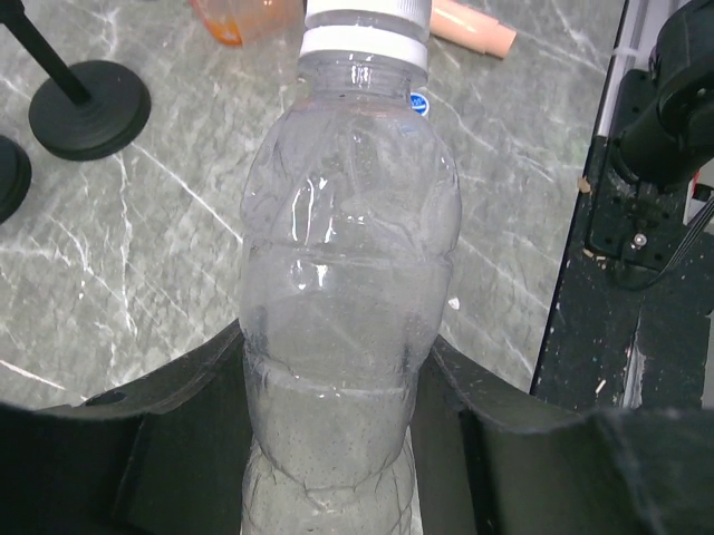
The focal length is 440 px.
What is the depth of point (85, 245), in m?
0.37
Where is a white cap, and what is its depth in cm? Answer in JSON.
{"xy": [420, 16], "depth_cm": 9.7}
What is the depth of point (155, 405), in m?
0.07
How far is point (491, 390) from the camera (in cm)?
8.3
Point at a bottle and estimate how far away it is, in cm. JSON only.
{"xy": [350, 208], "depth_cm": 8.7}
